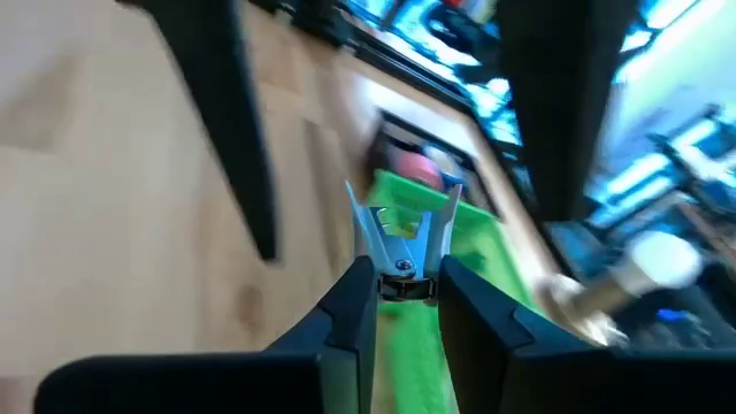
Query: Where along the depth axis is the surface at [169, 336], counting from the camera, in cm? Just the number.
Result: 19.8
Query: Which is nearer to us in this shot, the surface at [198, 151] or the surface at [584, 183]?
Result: surface at [584, 183]
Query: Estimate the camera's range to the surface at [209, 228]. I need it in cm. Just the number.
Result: 25.4
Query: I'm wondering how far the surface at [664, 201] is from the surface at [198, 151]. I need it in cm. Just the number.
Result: 381.8
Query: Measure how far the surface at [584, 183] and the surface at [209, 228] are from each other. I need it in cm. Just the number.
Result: 23.6
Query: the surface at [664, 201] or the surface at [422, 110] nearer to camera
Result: surface at [422, 110]
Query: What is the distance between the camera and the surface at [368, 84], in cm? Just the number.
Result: 56.8
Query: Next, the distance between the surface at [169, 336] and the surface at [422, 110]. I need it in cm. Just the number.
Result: 53.1
